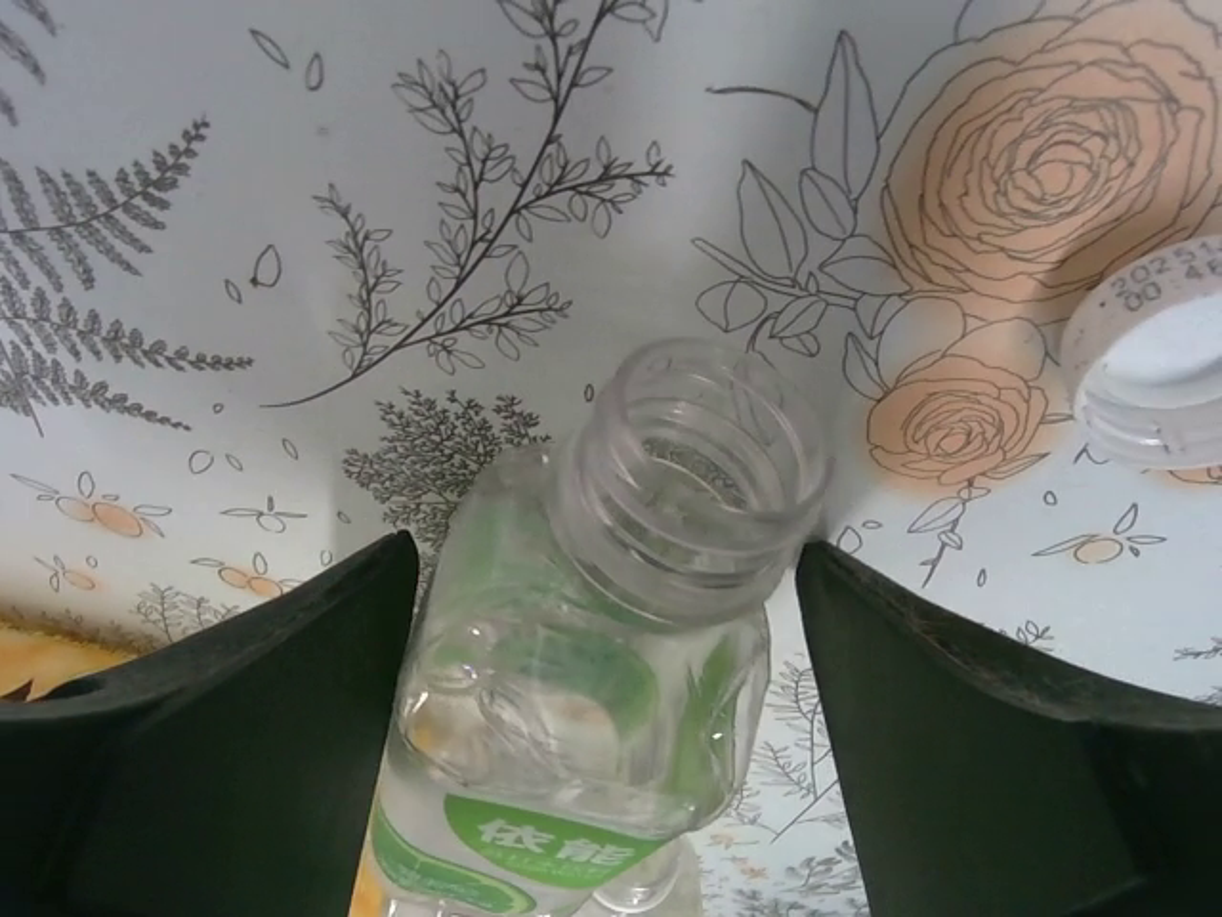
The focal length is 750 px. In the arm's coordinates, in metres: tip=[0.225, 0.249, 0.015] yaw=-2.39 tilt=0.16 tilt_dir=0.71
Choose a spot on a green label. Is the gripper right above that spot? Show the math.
Green label: at (543, 837)
Spot straight below the gripper: (606, 552)
Error right in the image ≈ -0.003 m
Error up in the image ≈ -0.009 m
Image right, in the arm's axes = (cos(yaw), sin(yaw)) = (cos(-2.39), sin(-2.39)) = (-0.731, -0.683)
Image up, in the arm's axes = (-sin(yaw), cos(yaw)) = (0.683, -0.731)
Move = error right * image right + error up * image up = -0.003 * (-0.731, -0.683) + (-0.009) * (0.683, -0.731) = (-0.004, 0.009) m
New position = tip + move = (0.225, 0.249) + (-0.004, 0.009) = (0.221, 0.258) m
Length of the move = sqrt((-0.004)^2 + 0.009^2) = 0.010 m
Lined up (within 0.02 m)? 0.010 < 0.02, so yes
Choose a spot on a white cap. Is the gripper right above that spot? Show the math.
White cap: at (1156, 371)
Spot straight below the gripper: (606, 552)
Error right in the image ≈ 0.077 m
Error up in the image ≈ 0.054 m
Image right, in the arm's axes = (cos(yaw), sin(yaw)) = (cos(-2.39), sin(-2.39)) = (-0.731, -0.683)
Image up, in the arm's axes = (-sin(yaw), cos(yaw)) = (0.683, -0.731)
Move = error right * image right + error up * image up = 0.077 * (-0.731, -0.683) + 0.054 * (0.683, -0.731) = (-0.019, -0.092) m
New position = tip + move = (0.225, 0.249) + (-0.019, -0.092) = (0.206, 0.157) m
Length of the move = sqrt((-0.019)^2 + (-0.092)^2) = 0.094 m
Lined up (within 0.02 m)? 0.094 >= 0.02, so no
